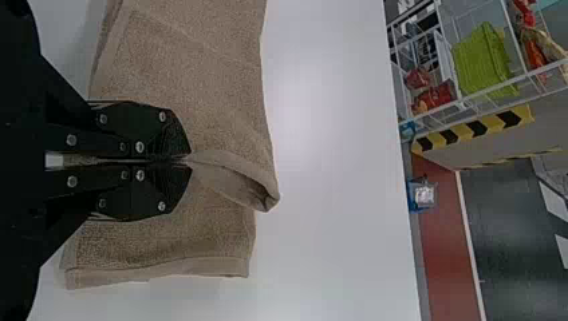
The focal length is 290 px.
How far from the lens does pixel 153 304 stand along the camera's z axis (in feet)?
0.82

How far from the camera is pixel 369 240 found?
0.46 meters

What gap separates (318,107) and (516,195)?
492.5 cm

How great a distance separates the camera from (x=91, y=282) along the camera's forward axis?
0.22 metres

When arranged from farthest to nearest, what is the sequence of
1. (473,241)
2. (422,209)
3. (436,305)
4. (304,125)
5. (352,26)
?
(473,241) → (436,305) → (422,209) → (352,26) → (304,125)

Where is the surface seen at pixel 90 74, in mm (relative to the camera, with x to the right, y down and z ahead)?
(-181, -78, 263)

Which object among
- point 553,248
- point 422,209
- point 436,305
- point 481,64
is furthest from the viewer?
point 553,248

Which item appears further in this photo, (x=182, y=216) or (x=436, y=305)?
(x=436, y=305)

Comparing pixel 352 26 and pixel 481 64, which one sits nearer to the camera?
pixel 352 26

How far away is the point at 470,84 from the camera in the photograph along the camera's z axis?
4.802ft

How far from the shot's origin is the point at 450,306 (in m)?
2.41

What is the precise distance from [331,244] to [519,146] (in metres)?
2.50

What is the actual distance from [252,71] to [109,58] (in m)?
0.16

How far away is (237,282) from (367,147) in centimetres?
33.1

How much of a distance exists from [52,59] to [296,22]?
35.6 cm

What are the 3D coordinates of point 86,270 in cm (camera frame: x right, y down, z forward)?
(-15.2, 8.4, 21.7)

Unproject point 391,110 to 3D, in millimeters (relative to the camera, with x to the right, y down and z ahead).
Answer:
(221, -105, 621)

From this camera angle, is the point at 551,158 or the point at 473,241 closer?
the point at 473,241

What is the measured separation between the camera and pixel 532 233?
414.1 centimetres

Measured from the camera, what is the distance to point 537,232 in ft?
14.20

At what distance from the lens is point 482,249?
113.37 inches

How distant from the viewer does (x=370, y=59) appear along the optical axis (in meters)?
0.62

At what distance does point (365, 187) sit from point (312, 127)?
140 mm
